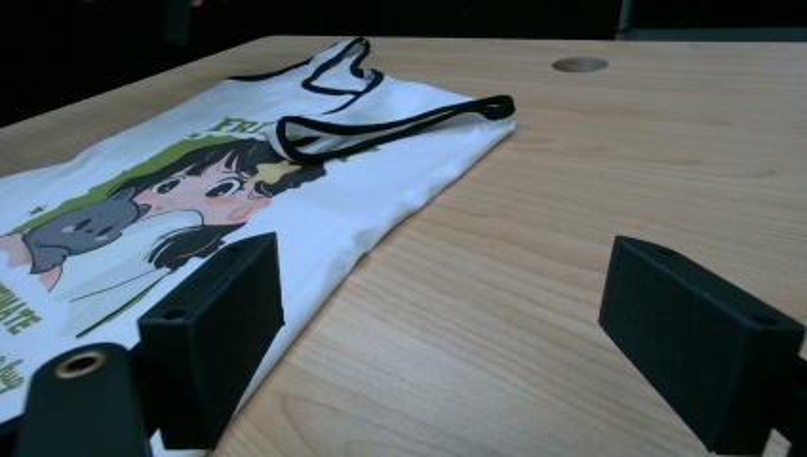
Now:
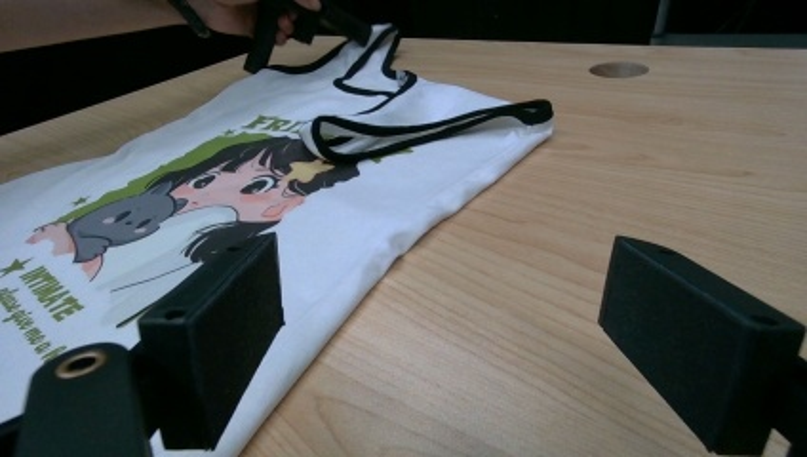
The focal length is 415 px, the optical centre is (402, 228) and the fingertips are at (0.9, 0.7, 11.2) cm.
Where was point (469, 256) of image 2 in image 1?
[433, 250]
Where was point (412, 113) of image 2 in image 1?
[378, 111]
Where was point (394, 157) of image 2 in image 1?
[362, 155]
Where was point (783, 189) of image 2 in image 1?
[728, 175]
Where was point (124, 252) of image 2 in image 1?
[84, 261]
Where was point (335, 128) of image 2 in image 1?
[301, 128]
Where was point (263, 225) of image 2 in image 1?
[230, 228]
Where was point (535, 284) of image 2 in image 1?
[497, 276]
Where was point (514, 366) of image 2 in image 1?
[477, 356]
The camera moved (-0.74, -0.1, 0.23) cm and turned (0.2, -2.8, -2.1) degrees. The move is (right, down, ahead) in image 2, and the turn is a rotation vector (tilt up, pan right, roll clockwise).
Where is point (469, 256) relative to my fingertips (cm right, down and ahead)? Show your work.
Match in image 1: (433, 250)
Lens distortion: small
With the camera's turn undone = (433, 250) rotated by (-0.2, 2.8, 2.1) degrees = (453, 253)
Shift in x = 453 − 469 = -16 px
Pixels from centre = 453 − 402 = 51 px
Depth = (focal length × move right − pixels from centre × move ahead) / shift = (415 × (-0.74) − 51 × 0.23) / (-16) = (-307.1 − 11.73) / (-16) = -318.83 / (-16) = 19.9 cm
Right of the camera = (x − centre x) × depth / focal length = (469 − 402) × 19.9 / 415 = 3.2 cm
Down from the camera = (y − centre y) × depth / focal length = (256 − 228) × 19.9 / 415 = 1.3 cm
From the fingertips = (right, down, depth) − fingertips = (3.2, 1.3, 19.9) − (0.9, 0.7, 11.2) = (2.3, 0.6, 8.7) cm
Between the fingers? no
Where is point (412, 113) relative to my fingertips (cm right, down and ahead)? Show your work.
Match in image 1: (378, 111)
Lens distortion: small
With the camera's turn undone = (378, 111) rotated by (-0.2, 2.8, 2.1) degrees = (403, 112)
Shift in x = 403 − 412 = -9 px, too small to triangulate
Depth by eye ≈ 31.8 cm
Right of the camera = (x − centre x) × depth / focal length = (412 − 402) × 31.8 / 415 = 0.8 cm
Down from the camera = (y − centre y) × depth / focal length = (113 − 228) × 31.8 / 415 = -8.8 cm
From the fingertips = (right, down, depth) − fingertips = (0.8, -8.8, 31.8) − (0.9, 0.7, 11.2) = (-0.1, -9.5, 20.6) cm
Between the fingers? no
